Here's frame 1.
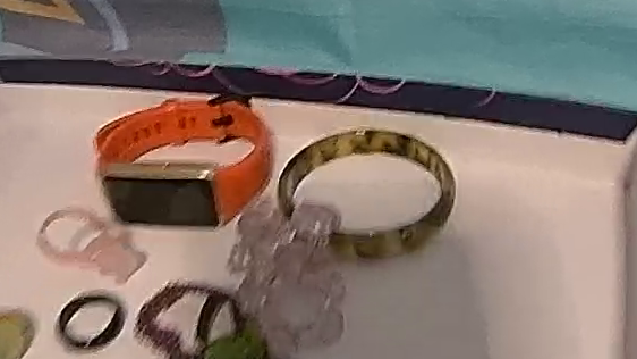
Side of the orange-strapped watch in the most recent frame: left.
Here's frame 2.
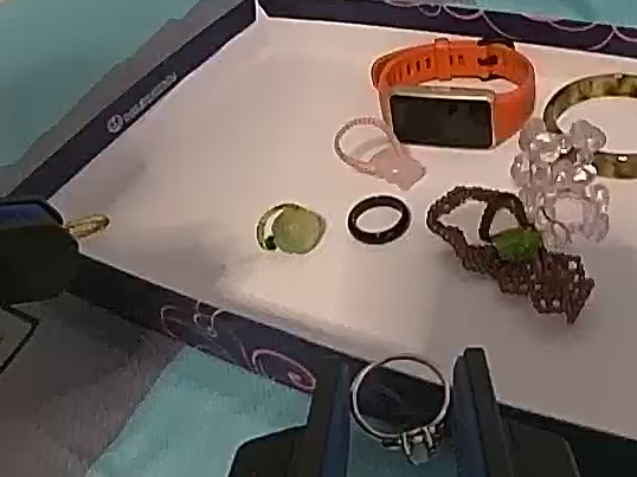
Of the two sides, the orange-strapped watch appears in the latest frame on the right.
